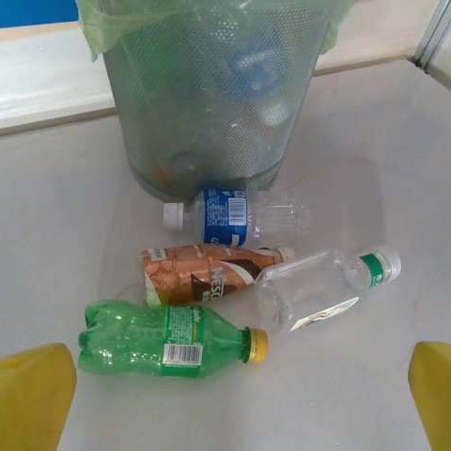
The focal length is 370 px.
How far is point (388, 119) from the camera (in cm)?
63.3
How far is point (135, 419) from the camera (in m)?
0.311
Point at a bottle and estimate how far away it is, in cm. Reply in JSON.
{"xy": [163, 340], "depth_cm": 29.6}
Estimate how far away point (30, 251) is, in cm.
40.2
